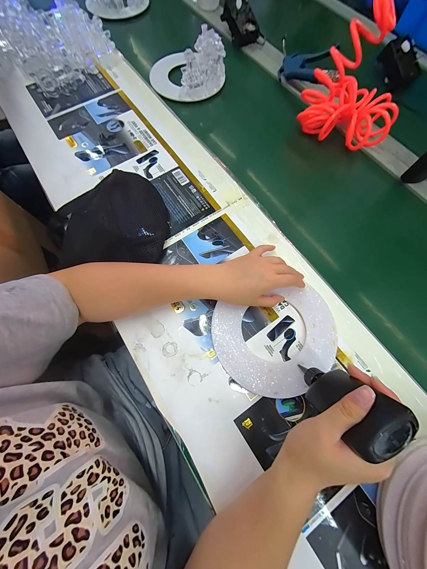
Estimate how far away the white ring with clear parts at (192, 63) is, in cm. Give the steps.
Edge pixels: (156, 91), (221, 38)
Physical span ≈ 20.3 cm
Span in the image = √((221 - 156)² + (91 - 38)²) = 84 px
Focal length ≈ 210 px
Depth = focal length · physical span / span in the image = 210 · 20.3 / 84 = 50.8 cm
